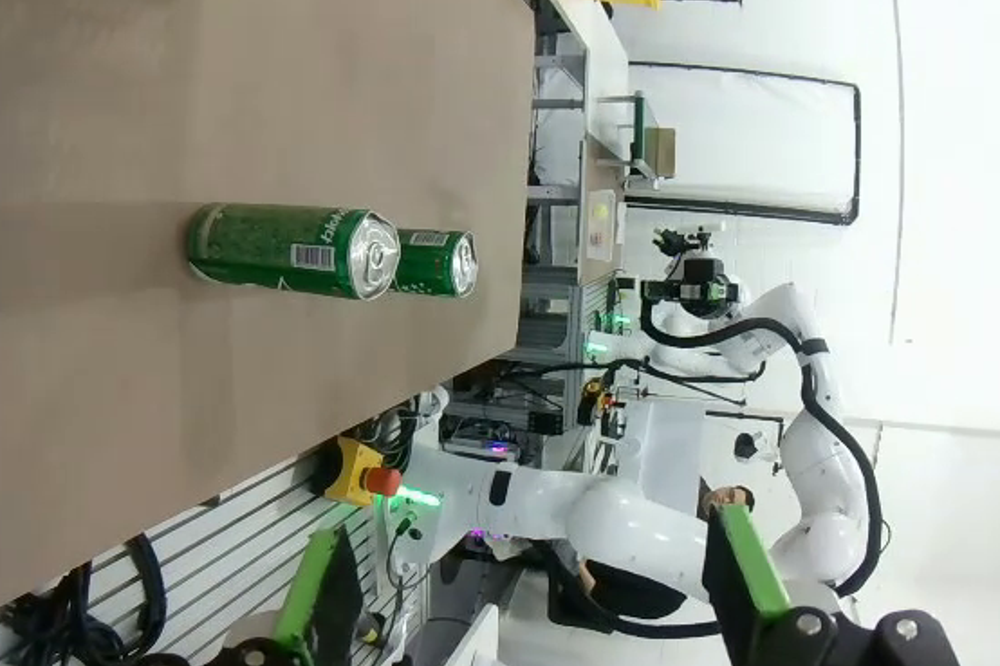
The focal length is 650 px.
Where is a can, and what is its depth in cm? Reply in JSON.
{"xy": [325, 251], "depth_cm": 34.7}
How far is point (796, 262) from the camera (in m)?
3.899
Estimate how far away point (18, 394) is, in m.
0.275
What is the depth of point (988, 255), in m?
3.390
